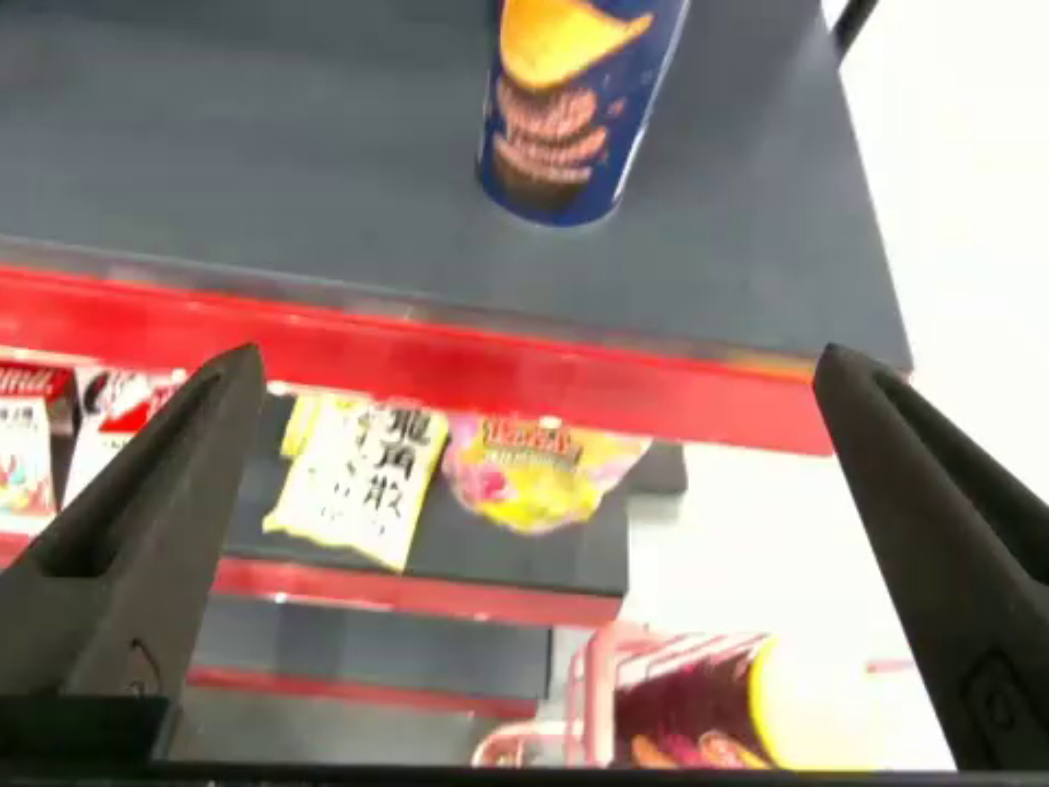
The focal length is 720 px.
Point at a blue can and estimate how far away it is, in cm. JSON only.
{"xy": [571, 99], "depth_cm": 24.3}
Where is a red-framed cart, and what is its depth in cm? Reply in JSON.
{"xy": [597, 656], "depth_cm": 41.9}
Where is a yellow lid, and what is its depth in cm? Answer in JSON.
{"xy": [807, 709], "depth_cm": 32.1}
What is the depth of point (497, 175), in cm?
28.7
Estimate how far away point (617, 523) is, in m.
0.67
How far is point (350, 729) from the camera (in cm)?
102.7
